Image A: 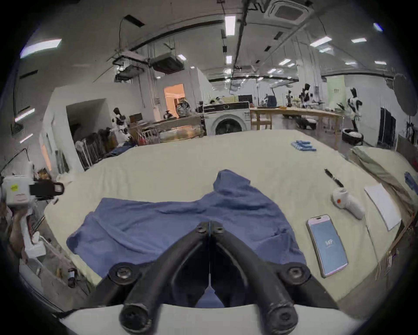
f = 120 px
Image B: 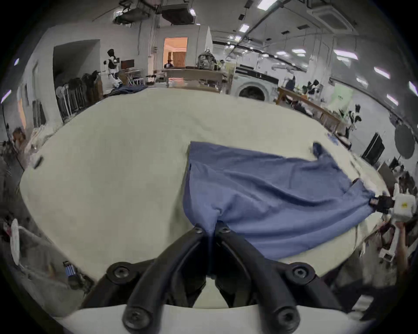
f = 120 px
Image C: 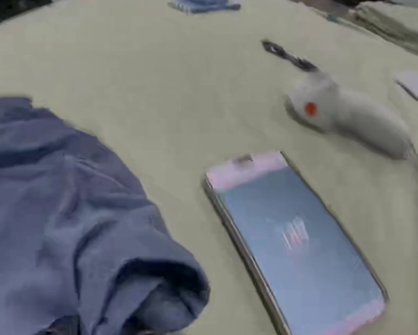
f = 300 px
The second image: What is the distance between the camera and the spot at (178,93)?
73.6 cm
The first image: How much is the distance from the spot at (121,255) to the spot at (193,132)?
210.5 cm
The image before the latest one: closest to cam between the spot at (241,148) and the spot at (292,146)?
the spot at (241,148)
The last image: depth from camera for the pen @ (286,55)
42.2 cm
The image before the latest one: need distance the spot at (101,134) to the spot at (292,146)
70.8 cm
